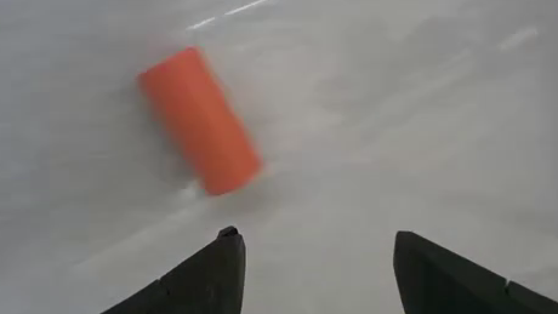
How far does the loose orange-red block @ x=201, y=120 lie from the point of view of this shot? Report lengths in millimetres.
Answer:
About 168 millimetres.
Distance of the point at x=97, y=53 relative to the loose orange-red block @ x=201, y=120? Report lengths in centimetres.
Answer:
That's roughly 5.8 centimetres.
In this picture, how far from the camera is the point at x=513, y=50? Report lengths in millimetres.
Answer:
263 millimetres, roughly.
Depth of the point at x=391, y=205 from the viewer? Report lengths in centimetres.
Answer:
Close to 24.0 centimetres.
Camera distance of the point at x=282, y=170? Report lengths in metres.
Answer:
Its depth is about 0.213 metres.
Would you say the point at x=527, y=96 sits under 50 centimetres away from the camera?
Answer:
Yes
